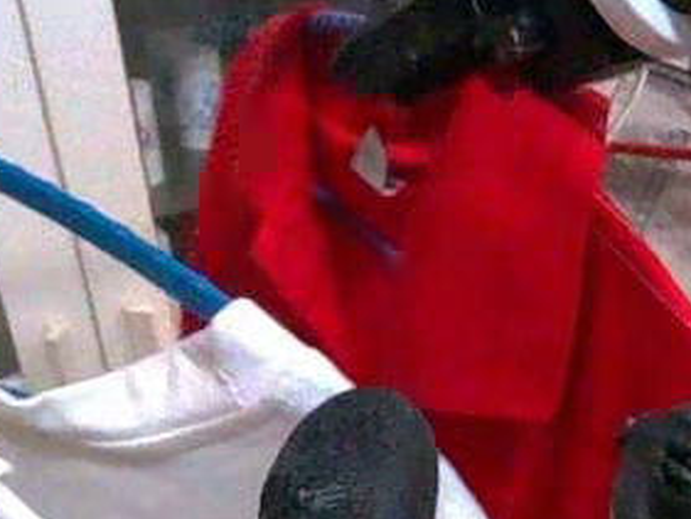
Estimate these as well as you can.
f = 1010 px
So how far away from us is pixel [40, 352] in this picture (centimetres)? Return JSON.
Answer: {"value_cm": 82.3}
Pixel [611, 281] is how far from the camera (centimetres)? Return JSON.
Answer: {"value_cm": 31.1}
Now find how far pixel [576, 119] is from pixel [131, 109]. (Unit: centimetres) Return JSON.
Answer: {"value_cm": 53.6}
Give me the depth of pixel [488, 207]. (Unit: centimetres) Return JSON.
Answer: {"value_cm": 31.1}
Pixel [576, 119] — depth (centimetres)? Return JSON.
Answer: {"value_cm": 29.8}
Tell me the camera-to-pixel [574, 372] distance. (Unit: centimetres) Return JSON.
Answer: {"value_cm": 32.4}
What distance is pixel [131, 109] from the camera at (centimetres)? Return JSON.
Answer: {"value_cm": 78.0}
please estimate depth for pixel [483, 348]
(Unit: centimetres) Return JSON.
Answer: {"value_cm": 31.8}
